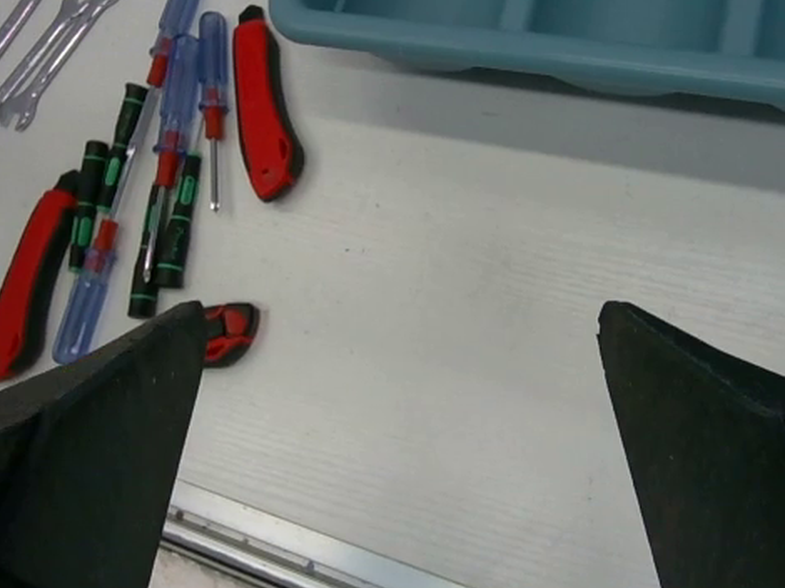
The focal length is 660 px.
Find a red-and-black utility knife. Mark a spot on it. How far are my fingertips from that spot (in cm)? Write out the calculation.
Where the fingertips would meet: pixel (398, 320), depth ≈ 14.9 cm
Red-and-black utility knife: pixel (15, 338), depth ≈ 44.8 cm
Forward = object depth - fingertip depth = 44.8 - 14.9 = 29.9 cm
Right of the fingertips ≈ -26.8 cm
Down from the fingertips ≈ 6.0 cm
Total distance = √(forward² + right² + down²) = √(29.9² + (-26.8)² + 6.0²) = 40.6 cm
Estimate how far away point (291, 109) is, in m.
0.46
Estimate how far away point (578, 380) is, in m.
0.36
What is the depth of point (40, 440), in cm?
8.2
